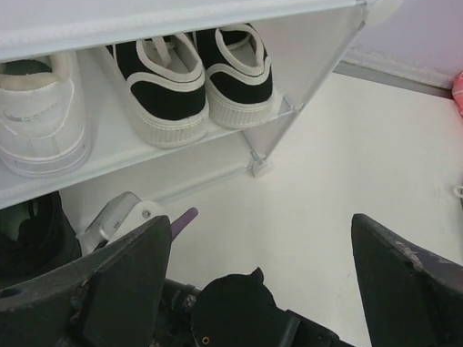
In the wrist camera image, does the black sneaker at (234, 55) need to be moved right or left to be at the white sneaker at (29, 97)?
Left.
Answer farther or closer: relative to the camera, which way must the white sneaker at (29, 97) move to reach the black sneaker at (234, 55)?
Farther.
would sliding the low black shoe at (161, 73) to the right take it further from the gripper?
No.
